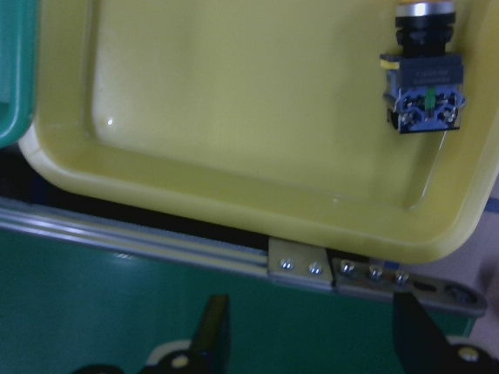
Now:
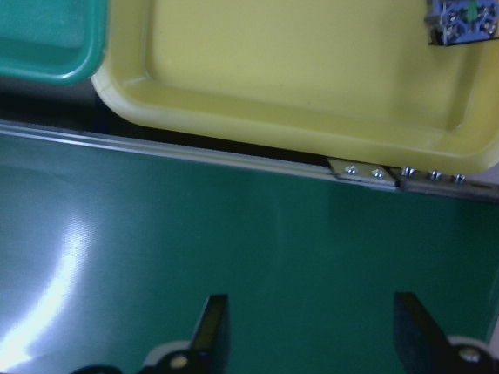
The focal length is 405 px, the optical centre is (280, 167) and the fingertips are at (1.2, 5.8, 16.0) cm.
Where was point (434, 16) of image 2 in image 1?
[392, 95]
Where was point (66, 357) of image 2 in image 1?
out of view
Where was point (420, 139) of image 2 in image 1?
[371, 222]
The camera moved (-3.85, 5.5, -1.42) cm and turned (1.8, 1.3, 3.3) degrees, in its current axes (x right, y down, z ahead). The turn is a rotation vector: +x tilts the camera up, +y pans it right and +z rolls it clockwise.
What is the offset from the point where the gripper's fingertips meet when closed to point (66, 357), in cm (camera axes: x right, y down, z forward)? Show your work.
In image 1: out of view, so can't triangulate
Depth by eye ≈ 24.2 cm
Right of the camera = (x - centre x) * depth / focal length = (66 - 280) * 24.2 / 405 = -12.8 cm
Down from the camera = (y - centre y) * depth / focal length = (357 - 167) * 24.2 / 405 = 11.4 cm
Offset = (right, down, depth) - fingertips = (-12.8, 11.4, 24.2) - (1.2, 5.8, 16.0) = (-14.0, 5.6, 8.2) cm
Would closing now pinch that exact spot? no
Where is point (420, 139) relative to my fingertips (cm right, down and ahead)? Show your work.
In image 1: (371, 222)
Lens distortion: small
Without the rotation = (371, 222) rotated by (-1.8, -1.3, -3.3) degrees = (365, 230)
Disparity in y = 230 - 139 = 91 px
Pixels from centre = 230 - 167 = 63 px
Depth = (focal length * move down - pixels from centre * move ahead) / disparity = (405 * 5.5 - 63 * (-1.42)) / 91 = (2227.5 - (-89.46)) / 91 = 2316.96 / 91 = 25.5 cm
Right of the camera = (x - centre x) * depth / focal length = (420 - 280) * 25.5 / 405 = 8.8 cm
Down from the camera = (y - centre y) * depth / focal length = (139 - 167) * 25.5 / 405 = -1.8 cm
Offset = (right, down, depth) - fingertips = (8.8, -1.8, 25.5) - (1.2, 5.8, 16.0) = (7.6, -7.6, 9.5) cm
Would closing now pinch that exact spot? no
